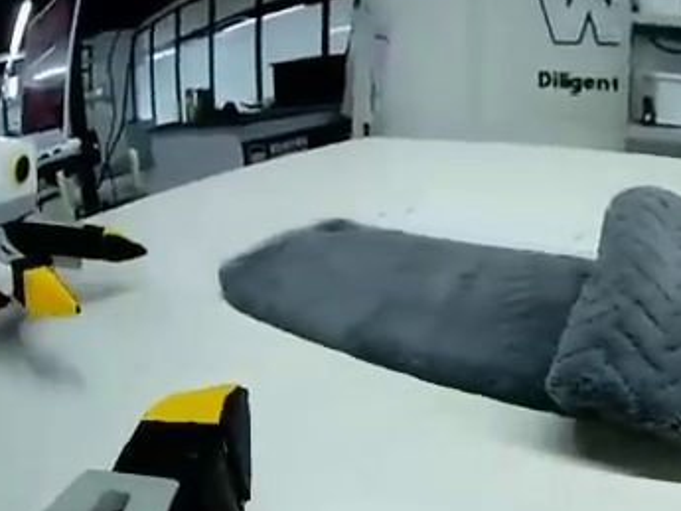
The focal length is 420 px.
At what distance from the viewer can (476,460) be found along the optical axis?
0.163m

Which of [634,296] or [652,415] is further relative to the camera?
[634,296]

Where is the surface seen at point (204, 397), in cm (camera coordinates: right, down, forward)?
(-3.6, 3.5, 9.7)

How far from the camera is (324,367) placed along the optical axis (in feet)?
0.799

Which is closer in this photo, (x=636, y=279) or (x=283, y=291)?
(x=636, y=279)

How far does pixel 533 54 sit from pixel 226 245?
8.082 ft

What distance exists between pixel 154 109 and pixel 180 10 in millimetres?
1670

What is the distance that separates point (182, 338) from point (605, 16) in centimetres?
264.4

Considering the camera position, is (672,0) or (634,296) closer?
(634,296)

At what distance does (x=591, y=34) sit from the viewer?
6.208ft

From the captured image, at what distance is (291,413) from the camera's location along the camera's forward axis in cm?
21.0

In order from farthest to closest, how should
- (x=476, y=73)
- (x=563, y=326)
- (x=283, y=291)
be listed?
(x=476, y=73) > (x=283, y=291) > (x=563, y=326)

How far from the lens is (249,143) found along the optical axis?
232.5cm

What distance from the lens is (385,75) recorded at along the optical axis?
269.0 centimetres

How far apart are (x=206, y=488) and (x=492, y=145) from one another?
1.001 meters

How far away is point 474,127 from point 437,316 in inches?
100.36

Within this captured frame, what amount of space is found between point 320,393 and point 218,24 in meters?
5.594

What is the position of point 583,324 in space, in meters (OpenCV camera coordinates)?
(0.110, 0.035, 0.169)

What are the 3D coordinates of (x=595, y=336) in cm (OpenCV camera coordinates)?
(10.9, 3.9, 15.8)

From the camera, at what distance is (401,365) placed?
0.753 feet

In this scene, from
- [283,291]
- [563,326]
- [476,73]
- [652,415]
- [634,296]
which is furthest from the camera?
[476,73]

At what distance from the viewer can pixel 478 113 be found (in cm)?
250.4

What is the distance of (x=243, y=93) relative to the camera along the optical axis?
4.709 metres
